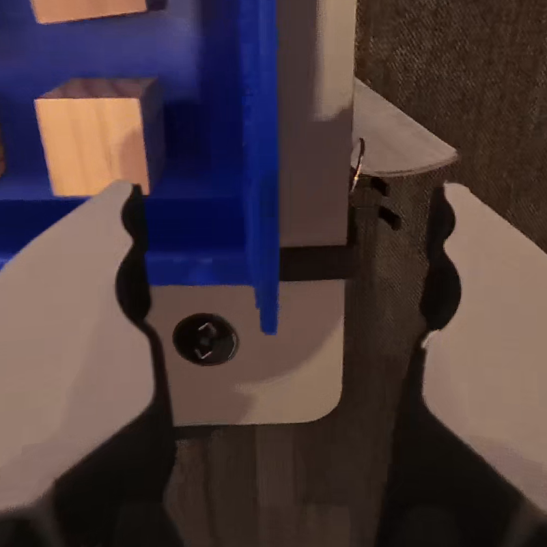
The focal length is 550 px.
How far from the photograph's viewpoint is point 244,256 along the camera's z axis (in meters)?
0.223

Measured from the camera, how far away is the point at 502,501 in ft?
0.212

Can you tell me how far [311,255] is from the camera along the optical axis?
278 millimetres

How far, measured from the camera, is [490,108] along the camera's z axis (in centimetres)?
96.2

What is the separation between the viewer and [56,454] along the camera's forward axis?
69 millimetres

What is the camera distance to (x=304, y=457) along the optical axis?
1443 mm

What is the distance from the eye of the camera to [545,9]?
87.1cm

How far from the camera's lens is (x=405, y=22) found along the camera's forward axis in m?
0.891
